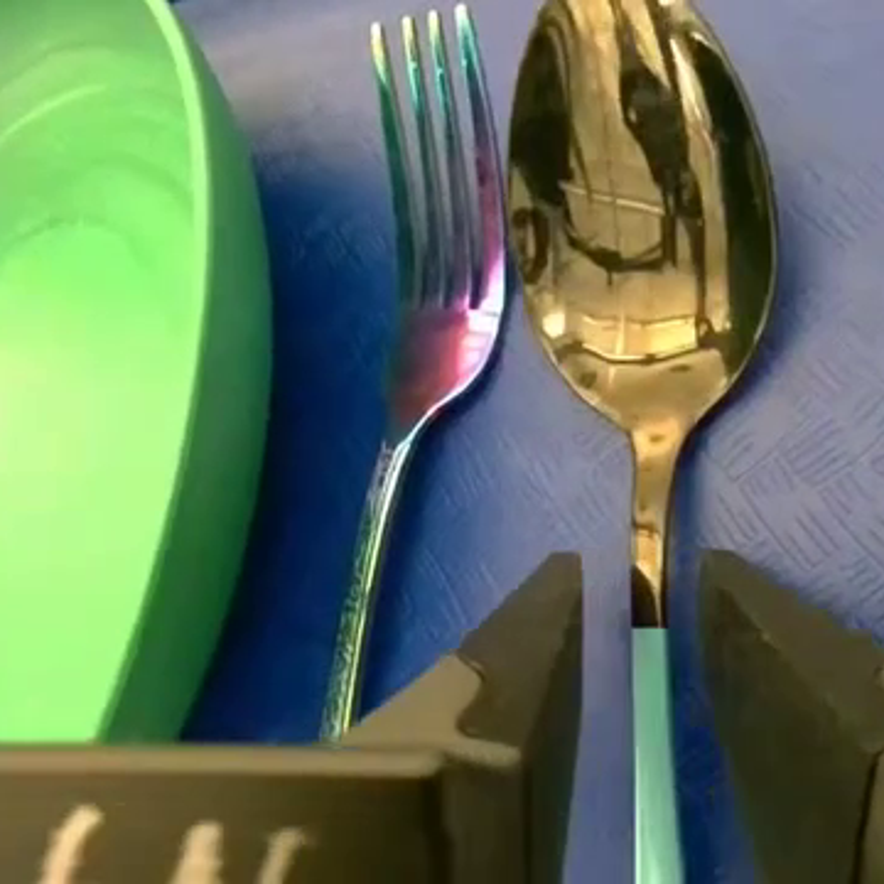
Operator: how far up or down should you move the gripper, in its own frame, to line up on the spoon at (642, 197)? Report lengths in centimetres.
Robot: 4.9 centimetres up
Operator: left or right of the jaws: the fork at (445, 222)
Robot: left
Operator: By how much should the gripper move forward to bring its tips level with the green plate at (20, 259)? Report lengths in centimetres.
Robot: approx. 11.9 centimetres
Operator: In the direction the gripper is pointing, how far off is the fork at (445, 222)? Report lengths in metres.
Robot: approx. 0.053 metres
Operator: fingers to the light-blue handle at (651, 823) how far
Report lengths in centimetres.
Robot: approx. 3.1 centimetres
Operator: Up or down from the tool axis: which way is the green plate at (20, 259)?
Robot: up
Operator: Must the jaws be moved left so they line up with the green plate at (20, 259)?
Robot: yes
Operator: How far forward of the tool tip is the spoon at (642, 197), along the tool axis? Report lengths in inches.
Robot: approx. 0.9 inches
